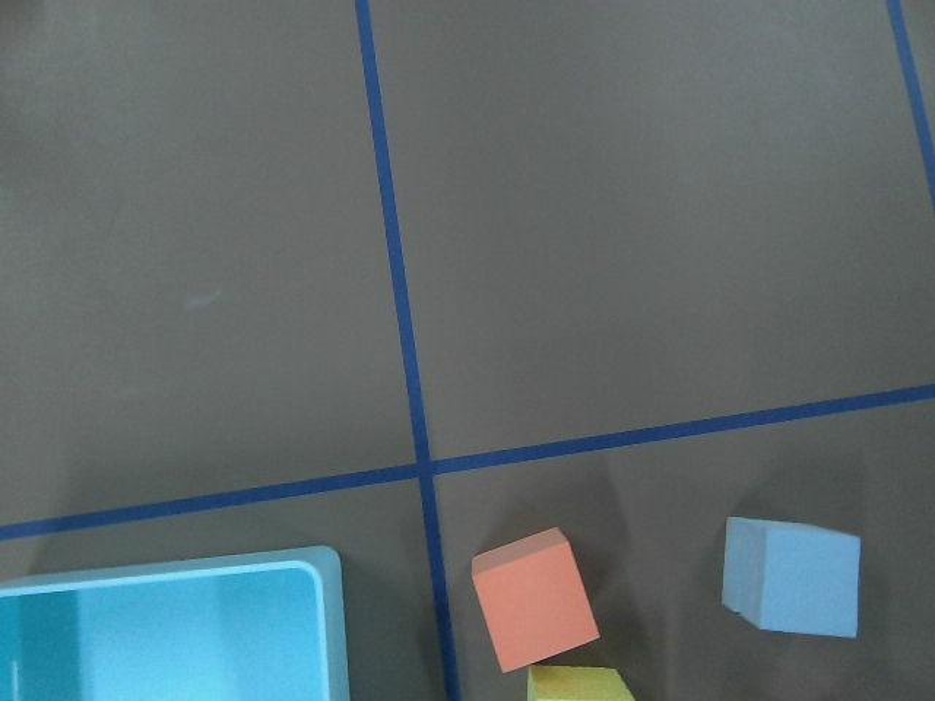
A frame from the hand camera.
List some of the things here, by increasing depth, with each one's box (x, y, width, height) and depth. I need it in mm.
1. light blue cube: [722, 517, 138, 121]; 409 mm
2. red cube: [472, 529, 127, 143]; 411 mm
3. light blue plastic bin: [0, 546, 349, 155]; 466 mm

